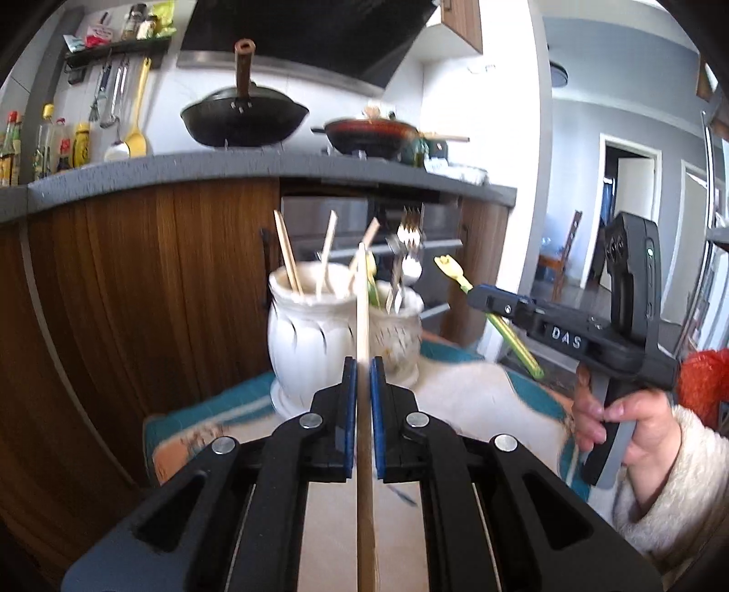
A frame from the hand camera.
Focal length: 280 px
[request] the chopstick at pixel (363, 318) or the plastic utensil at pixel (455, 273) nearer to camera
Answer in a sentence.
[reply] It looks like the chopstick is nearer.
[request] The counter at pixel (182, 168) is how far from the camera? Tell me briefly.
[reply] Around 12.2 in.
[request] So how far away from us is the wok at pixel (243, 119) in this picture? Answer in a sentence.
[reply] I'd estimate 20.0 in.
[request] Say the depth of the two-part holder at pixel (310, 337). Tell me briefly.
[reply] Approximately 8.4 in.
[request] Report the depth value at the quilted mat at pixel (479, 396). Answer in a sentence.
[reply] The camera is 12.8 in from the quilted mat at pixel (479, 396).
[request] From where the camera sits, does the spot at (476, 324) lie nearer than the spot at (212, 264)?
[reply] No
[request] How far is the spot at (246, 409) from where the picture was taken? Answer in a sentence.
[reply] I'd estimate 10.8 in.
